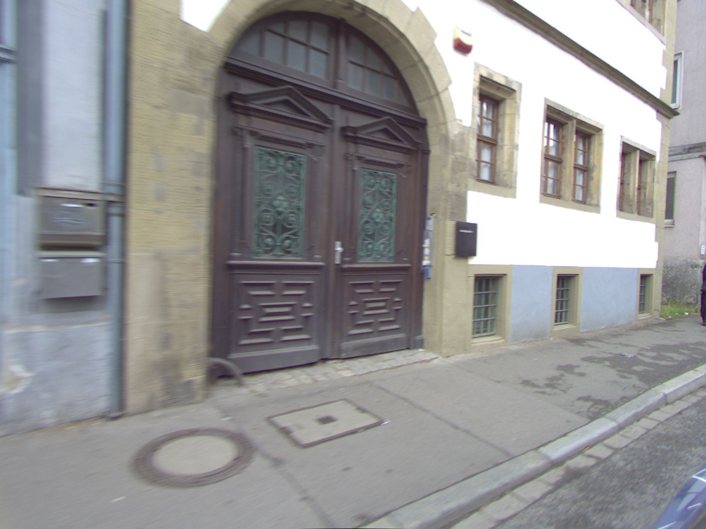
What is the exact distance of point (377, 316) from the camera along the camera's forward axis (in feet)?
17.1

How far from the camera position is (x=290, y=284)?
448cm

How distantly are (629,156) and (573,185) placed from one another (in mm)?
2302

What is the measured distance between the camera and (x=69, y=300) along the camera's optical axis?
10.4ft

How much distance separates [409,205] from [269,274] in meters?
2.08

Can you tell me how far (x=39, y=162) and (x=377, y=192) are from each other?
345 cm

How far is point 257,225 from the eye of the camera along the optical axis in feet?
14.1

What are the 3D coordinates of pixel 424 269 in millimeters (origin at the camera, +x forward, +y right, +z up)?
(5619, 914, -59)

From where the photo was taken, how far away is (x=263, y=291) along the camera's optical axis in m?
4.28

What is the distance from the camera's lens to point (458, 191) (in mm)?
5559

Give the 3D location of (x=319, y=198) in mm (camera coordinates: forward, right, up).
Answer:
(4653, -351, 678)

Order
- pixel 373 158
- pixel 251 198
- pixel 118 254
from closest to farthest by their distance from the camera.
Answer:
pixel 118 254
pixel 251 198
pixel 373 158

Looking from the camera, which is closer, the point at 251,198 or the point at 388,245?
the point at 251,198

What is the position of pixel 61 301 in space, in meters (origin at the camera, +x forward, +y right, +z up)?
(3.13, -2.08, -0.25)

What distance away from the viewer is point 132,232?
3.31m

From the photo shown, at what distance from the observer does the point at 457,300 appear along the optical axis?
5621 mm

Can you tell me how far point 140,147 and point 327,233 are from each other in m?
2.04

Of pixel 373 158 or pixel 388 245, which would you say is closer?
pixel 373 158

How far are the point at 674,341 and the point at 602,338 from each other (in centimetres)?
130

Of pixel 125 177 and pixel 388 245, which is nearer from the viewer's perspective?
pixel 125 177

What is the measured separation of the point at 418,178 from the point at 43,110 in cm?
390

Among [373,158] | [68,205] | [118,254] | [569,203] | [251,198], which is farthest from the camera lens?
[569,203]

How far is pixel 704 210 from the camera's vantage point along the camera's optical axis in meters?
11.8
